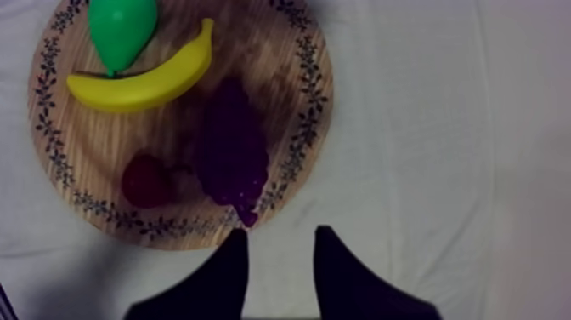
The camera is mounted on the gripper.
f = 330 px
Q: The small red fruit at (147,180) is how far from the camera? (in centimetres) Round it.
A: 26 centimetres.
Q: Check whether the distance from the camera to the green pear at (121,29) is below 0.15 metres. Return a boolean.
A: False
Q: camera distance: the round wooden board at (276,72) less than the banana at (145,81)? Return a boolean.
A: False
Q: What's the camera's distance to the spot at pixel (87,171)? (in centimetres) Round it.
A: 27 centimetres.
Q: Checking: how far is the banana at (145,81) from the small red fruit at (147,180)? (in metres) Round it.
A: 0.08 metres.
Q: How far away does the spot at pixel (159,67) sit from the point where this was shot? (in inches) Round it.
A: 10 inches.
